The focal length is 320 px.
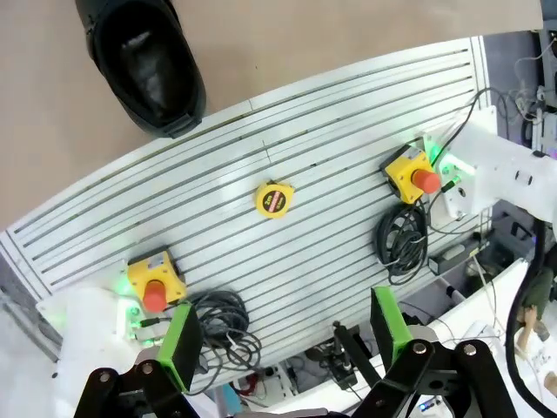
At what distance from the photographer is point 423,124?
58.0 cm

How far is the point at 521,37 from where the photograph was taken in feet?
4.858

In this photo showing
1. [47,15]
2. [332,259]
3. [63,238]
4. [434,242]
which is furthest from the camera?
[434,242]

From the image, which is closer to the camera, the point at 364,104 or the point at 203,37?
the point at 203,37

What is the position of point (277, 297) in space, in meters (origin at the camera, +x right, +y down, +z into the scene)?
(-0.008, 0.167, 0.619)

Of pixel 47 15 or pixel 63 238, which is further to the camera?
pixel 63 238

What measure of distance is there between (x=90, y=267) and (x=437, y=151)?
2.281 feet

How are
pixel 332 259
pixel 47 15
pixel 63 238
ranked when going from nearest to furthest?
pixel 47 15
pixel 63 238
pixel 332 259

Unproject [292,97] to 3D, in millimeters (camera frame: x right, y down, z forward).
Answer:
(19, -190, 495)

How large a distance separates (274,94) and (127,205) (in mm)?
298

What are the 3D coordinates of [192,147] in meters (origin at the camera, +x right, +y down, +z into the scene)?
(-0.139, -0.104, 0.476)

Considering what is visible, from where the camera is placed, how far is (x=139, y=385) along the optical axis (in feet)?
0.289

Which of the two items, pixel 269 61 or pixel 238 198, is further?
pixel 238 198

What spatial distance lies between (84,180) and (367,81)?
0.507m

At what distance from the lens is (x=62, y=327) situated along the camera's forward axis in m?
0.506

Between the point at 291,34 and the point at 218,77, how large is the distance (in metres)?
0.101

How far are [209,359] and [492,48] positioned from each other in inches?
83.33

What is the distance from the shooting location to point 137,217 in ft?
1.597

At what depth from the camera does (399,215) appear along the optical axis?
0.604 metres

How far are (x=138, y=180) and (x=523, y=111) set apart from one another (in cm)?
236.9

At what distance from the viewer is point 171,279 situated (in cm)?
48.6

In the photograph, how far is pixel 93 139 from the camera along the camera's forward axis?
306 millimetres

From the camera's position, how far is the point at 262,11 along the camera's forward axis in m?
0.312
